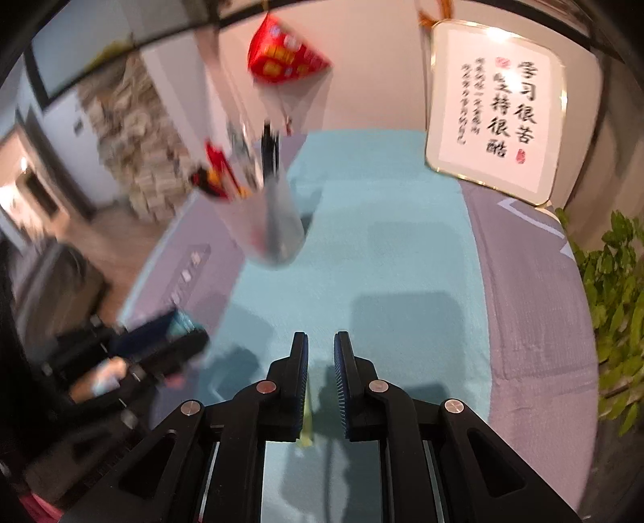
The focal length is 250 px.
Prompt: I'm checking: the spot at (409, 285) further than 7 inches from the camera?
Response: yes

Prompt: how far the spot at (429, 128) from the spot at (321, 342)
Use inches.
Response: 12.0 inches

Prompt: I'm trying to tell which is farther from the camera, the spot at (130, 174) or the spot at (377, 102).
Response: the spot at (130, 174)

